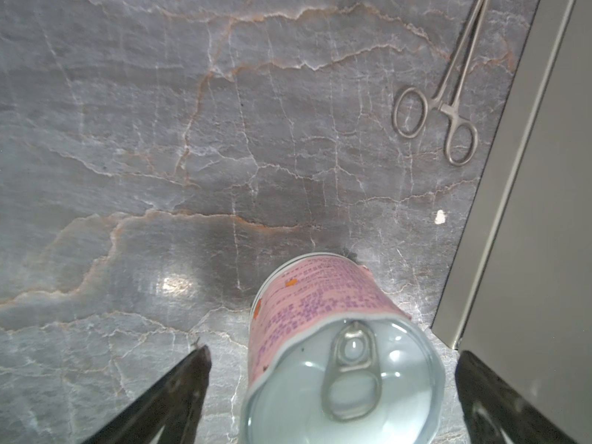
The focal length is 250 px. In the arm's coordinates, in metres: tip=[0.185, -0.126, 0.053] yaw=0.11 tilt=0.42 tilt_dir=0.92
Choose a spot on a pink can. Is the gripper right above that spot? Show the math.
Pink can: pixel (314, 300)
Spot straight below the gripper: (328, 362)
Offset right in the picture ~ -0.005 m
Offset up in the picture ~ 0.024 m
Picture right, in the arm's axes = (cos(yaw), sin(yaw)) = (cos(0.11), sin(0.11)) = (0.994, 0.110)
Picture up, in the arm's axes = (-sin(yaw), cos(yaw)) = (-0.110, 0.994)
Move = offset right * picture right + offset up * picture up = -0.005 * (0.994, 0.110) + 0.024 * (-0.110, 0.994) = (-0.008, 0.023) m
New position = tip + move = (0.185, -0.126) + (-0.008, 0.023) = (0.177, -0.103) m
Distance to move = sqrt((-0.008)**2 + 0.023**2) = 0.024 m
Lined up (within 0.02 m)? 0.024 >= 0.02, so no
